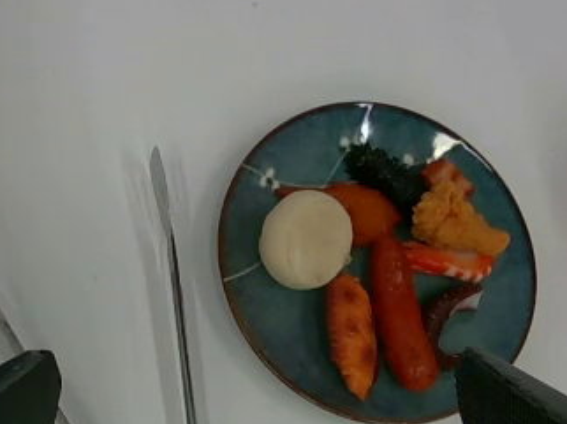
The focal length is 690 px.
the food seen at (349, 303) longest dimension: 7.6 centimetres
the food seen at (349, 303) ↔ the blue plate seen at (279, 319) distance: 4.3 centimetres
